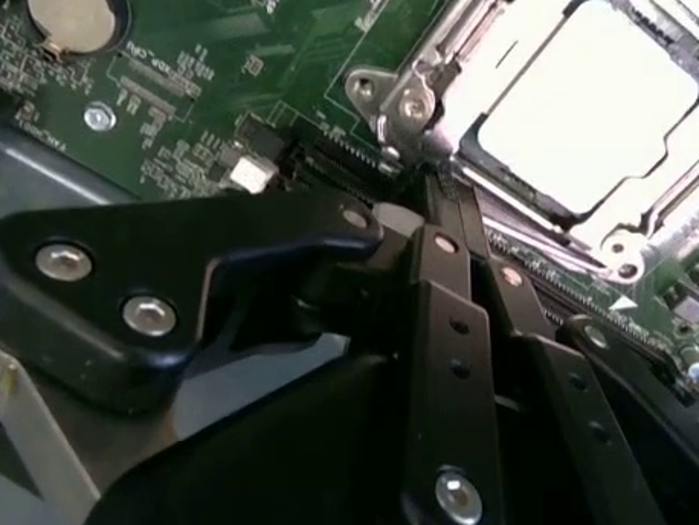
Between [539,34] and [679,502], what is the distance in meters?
0.101

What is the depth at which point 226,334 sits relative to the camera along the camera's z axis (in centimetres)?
10.0

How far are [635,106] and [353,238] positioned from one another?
8.3 cm

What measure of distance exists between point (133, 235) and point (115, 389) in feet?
0.079

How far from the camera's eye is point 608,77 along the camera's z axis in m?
0.138

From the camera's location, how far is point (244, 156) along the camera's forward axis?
14.8 centimetres

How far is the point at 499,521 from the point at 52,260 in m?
0.062

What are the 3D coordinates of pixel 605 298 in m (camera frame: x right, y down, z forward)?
(0.079, 0.011, 0.182)

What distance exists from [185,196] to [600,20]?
0.118m

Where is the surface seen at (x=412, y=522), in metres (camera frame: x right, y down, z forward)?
(0.007, 0.026, 0.062)

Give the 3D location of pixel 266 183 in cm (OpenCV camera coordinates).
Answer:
(-2.0, -2.0, 15.2)

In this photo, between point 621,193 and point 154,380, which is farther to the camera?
point 621,193

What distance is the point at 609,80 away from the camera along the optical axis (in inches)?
5.44

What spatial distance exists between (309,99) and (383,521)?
0.115 meters

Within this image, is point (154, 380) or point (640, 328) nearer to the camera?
point (154, 380)

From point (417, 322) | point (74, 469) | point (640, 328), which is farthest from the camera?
point (640, 328)

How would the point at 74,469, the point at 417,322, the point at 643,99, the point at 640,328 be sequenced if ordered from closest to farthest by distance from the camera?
the point at 74,469 → the point at 417,322 → the point at 643,99 → the point at 640,328

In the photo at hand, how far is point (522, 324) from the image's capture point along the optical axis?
0.108 m

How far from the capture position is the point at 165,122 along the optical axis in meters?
0.163

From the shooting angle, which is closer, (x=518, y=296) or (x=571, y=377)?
(x=571, y=377)

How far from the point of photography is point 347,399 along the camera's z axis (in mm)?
83

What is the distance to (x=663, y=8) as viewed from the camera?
13.3 cm

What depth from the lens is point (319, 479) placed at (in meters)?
0.070
